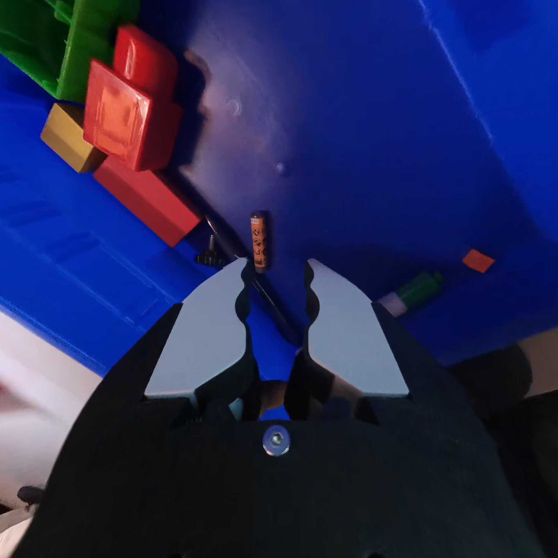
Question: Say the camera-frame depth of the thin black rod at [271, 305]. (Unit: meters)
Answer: Maybe 0.191 m.

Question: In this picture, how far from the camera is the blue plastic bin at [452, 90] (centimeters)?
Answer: The camera is 11.6 cm from the blue plastic bin at [452, 90].

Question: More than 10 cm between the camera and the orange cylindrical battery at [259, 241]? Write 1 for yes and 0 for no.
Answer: 1

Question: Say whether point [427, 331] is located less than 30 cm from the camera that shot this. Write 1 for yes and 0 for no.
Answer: 1

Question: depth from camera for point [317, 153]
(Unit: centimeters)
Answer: The camera is 14.0 cm from point [317, 153].

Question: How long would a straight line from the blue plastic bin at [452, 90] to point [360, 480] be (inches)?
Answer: Straight line: 6.5 in.

